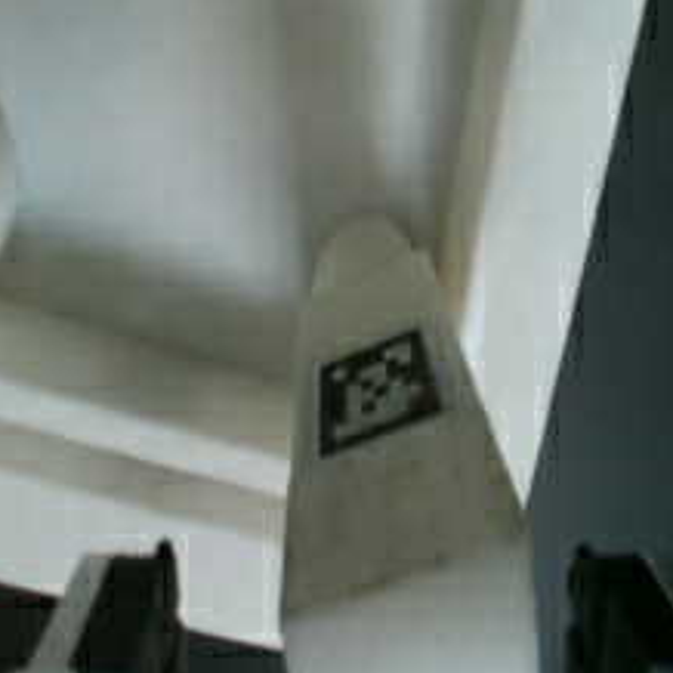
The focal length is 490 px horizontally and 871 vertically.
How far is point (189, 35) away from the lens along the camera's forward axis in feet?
0.421

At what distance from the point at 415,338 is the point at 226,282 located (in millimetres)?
70

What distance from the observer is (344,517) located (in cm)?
6.8

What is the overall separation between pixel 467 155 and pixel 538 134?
0.069 feet

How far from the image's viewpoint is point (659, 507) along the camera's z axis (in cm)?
16.9

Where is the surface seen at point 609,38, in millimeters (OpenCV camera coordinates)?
(60, -37, 107)

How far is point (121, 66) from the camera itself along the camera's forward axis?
0.129 meters

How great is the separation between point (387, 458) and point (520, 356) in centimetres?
6.3

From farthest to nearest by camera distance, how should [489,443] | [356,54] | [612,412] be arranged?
[612,412] → [356,54] → [489,443]

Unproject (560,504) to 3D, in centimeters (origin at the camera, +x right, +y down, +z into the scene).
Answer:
(7.7, 3.2, 16.7)

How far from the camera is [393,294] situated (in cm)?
10.6

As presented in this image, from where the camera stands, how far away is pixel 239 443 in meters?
0.128

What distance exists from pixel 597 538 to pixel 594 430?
25mm

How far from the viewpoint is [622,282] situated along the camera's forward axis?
0.494 ft

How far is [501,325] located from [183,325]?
9.0cm

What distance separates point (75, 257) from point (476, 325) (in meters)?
0.111

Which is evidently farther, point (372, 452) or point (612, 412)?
point (612, 412)

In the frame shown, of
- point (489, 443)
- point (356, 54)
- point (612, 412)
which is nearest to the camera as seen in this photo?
point (489, 443)

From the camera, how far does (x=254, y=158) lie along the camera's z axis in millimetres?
136

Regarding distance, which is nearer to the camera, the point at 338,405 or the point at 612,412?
the point at 338,405

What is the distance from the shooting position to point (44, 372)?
12.6cm

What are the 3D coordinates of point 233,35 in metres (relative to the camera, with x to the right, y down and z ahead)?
(-0.027, -0.045, 0.129)

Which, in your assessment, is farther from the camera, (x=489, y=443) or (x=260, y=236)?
(x=260, y=236)
